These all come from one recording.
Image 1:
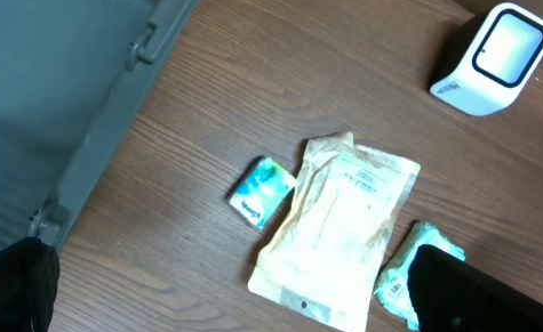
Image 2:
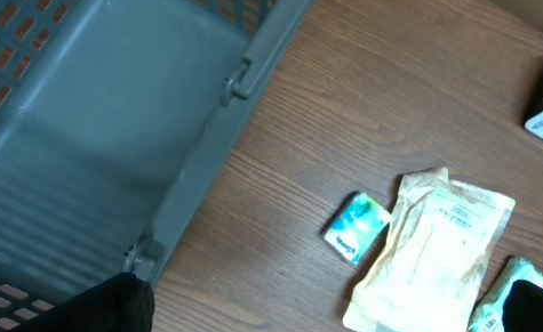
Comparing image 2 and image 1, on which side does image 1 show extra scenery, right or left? Right.
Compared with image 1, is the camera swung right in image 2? No.
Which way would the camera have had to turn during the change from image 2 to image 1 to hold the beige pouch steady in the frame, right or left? Left.
